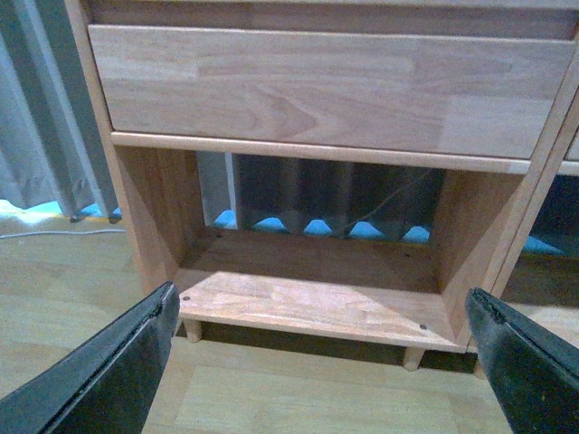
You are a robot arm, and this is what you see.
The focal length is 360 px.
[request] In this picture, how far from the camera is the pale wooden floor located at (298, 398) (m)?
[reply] 0.682 m
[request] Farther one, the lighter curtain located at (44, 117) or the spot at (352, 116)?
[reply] the lighter curtain located at (44, 117)
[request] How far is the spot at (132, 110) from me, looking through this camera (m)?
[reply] 0.469 m
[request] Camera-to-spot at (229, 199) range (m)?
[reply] 0.935 m
